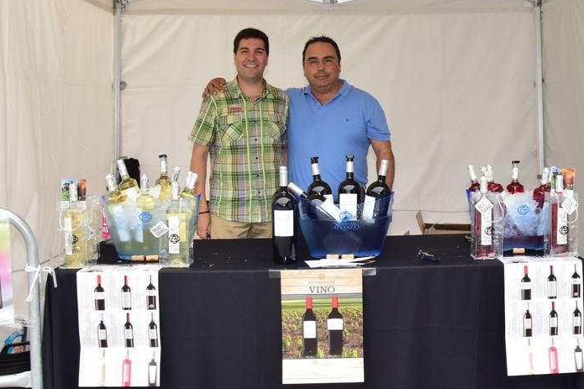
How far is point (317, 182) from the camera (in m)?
2.57
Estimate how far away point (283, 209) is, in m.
2.55
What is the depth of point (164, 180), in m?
2.58
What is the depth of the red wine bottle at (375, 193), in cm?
256.8
